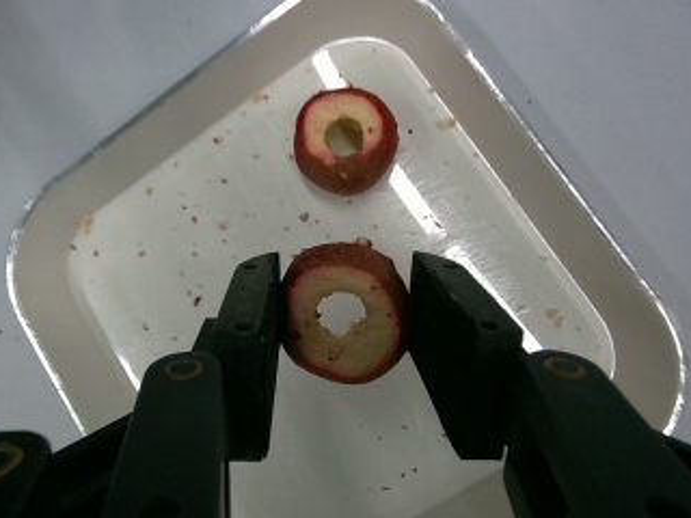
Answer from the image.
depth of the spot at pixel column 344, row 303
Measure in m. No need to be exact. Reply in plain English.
The spot at pixel column 344, row 303 sits 0.13 m from the camera.
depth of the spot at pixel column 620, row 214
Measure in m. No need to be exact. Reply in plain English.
The spot at pixel column 620, row 214 sits 0.14 m from the camera.
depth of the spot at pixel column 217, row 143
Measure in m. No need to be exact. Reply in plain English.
The spot at pixel column 217, row 143 sits 0.15 m from the camera.
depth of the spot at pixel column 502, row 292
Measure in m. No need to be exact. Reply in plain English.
The spot at pixel column 502, row 292 sits 0.14 m from the camera.
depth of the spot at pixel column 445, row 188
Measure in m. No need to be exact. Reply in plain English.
The spot at pixel column 445, row 188 sits 0.14 m from the camera.
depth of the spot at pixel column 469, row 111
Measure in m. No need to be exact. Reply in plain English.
The spot at pixel column 469, row 111 sits 0.13 m from the camera.
